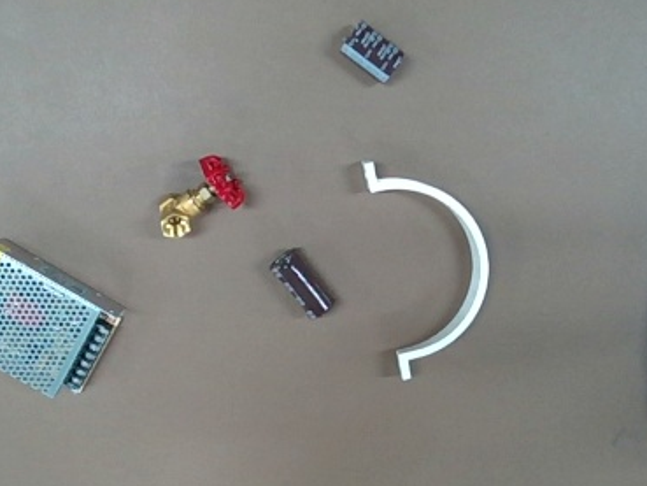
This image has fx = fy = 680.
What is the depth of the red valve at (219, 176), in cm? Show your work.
Actual span ≈ 4.9 cm
Endpoints: (205, 156), (239, 205)
Span in the image = √((239 - 205)² + (205 - 156)²) = 60 px
Distance = focal length · actual span / span in the image = 680 · 4.9 / 60 = 55.5 cm
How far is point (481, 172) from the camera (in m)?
0.596
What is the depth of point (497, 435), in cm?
65.4
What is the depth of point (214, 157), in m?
0.568
